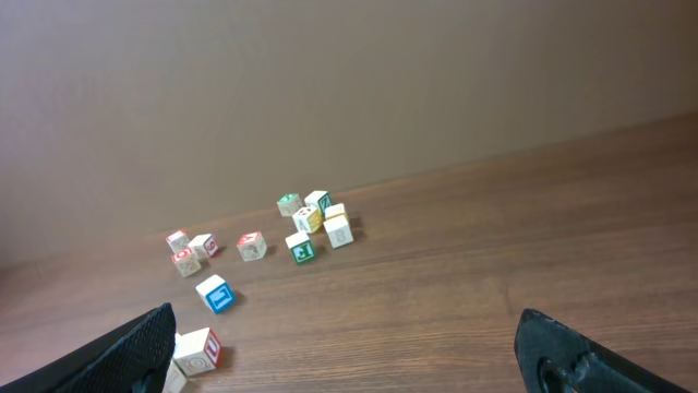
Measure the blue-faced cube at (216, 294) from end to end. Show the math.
Actual size ≈ 4.5 cm
Edges: (206, 278), (226, 308)
Size in pixels = √((226 - 206)² + (308 - 278)²) = 36 px
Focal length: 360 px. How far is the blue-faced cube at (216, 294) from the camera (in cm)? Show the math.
Depth = focal length × actual size / size in pixels = 360 × 4.5 / 36 = 45.0 cm
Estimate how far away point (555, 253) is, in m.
0.351
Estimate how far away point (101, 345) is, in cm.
7.0
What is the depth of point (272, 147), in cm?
62.3
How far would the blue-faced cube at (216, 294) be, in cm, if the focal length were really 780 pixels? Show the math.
Depth = focal length × actual size / size in pixels = 780 × 4.5 / 36 = 97.5 cm
